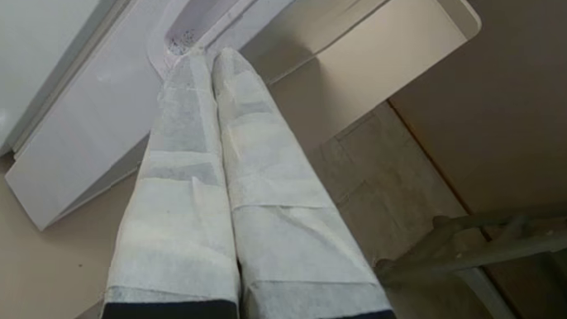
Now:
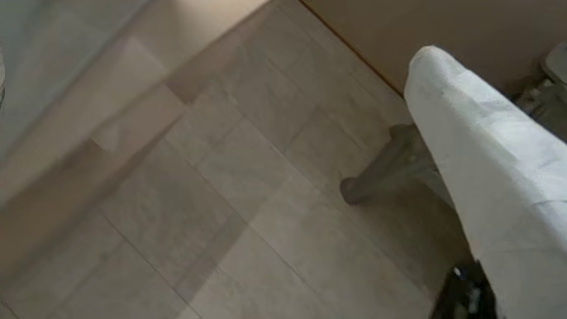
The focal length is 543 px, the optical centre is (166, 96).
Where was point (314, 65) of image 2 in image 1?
[368, 137]
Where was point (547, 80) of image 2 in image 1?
out of view
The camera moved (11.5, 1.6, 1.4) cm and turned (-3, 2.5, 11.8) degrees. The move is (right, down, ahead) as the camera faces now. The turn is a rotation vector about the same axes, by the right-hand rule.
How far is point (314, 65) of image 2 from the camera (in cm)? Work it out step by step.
In image 1: (368, 137)
Lens distortion: small
With the camera's turn undone = (368, 137) rotated by (3, -2.5, -11.8) degrees = (343, 69)
Disparity in x = 343 - 314 = 29 px
Pixels from centre = 343 - 166 = 177 px
Depth = (focal length · move right - pixels from centre · move ahead) / disparity = (543 · 11.5 - 177 · 1.4) / 29 = (6244.5 - 247.8) / 29 = 5996.7 / 29 = 206.8 cm
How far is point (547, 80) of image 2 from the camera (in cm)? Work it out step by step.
In image 1: out of view, so can't triangulate
Depth by eye ≈ 137.4 cm
